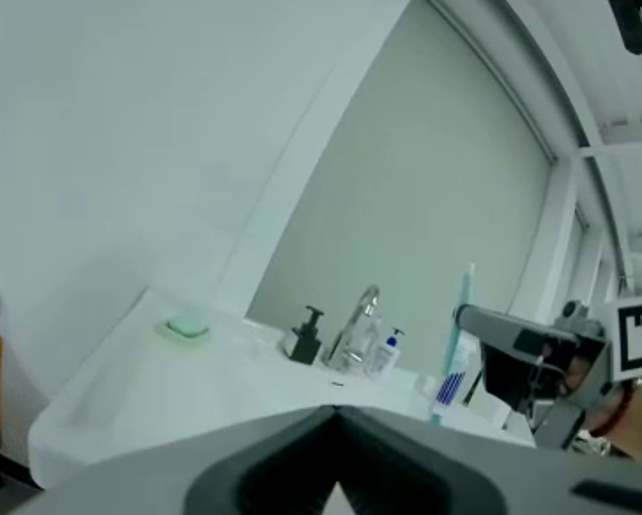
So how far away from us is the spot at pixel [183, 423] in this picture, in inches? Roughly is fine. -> 9 in
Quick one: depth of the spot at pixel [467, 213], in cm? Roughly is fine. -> 120 cm
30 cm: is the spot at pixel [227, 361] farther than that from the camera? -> yes
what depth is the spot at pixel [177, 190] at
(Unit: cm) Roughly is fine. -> 58 cm
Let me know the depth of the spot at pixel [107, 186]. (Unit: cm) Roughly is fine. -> 52 cm
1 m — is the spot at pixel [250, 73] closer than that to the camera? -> yes
